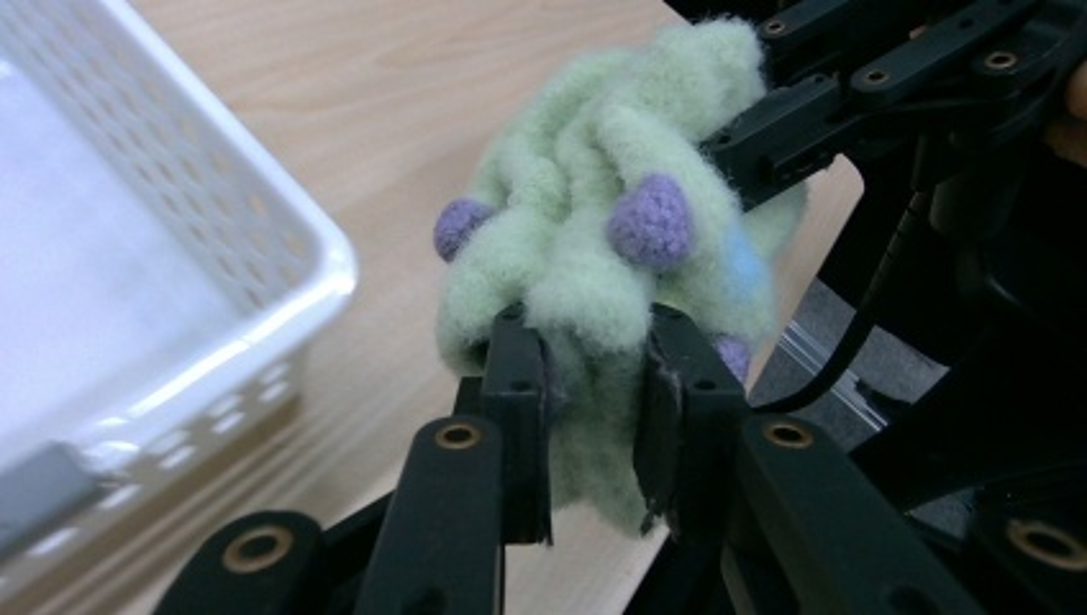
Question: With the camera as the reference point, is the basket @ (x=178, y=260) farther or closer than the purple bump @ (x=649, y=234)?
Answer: farther

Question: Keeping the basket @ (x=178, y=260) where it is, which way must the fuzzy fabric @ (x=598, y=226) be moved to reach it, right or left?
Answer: left

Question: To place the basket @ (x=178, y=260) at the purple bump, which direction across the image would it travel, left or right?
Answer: right

